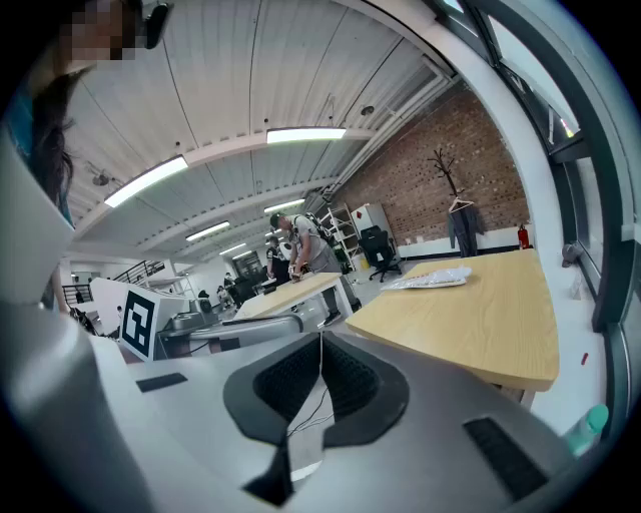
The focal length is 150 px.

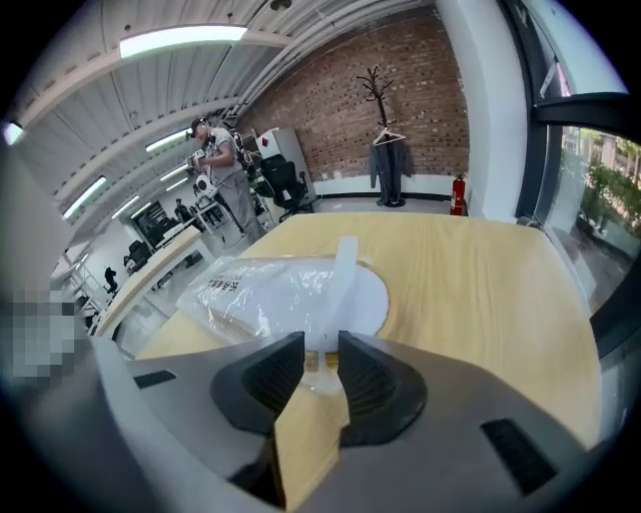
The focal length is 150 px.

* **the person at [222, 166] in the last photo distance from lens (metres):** 1.15
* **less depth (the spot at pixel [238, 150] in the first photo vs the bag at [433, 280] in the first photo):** bag at [433, 280] in the first photo
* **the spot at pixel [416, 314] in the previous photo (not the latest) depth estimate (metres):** 0.42
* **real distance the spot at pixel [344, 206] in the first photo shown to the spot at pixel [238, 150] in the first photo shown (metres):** 3.46
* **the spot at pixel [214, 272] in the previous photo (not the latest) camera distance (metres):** 4.93
